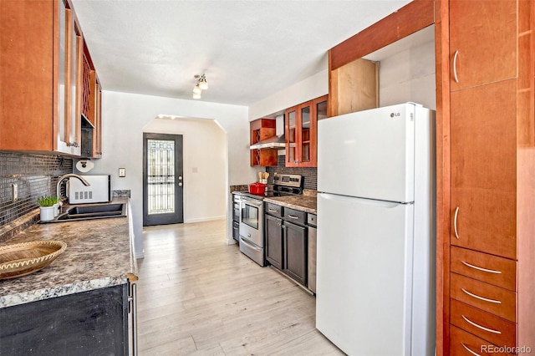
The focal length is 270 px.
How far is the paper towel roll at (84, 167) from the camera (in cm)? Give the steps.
Endpoints: (75, 166), (94, 166)
Real span ≈ 24.5 cm
Span in pixels = 94 − 75 = 19 px
Depth = focal length × real span ÷ span in pixels = 270 × 24.5 ÷ 19 = 348.2 cm
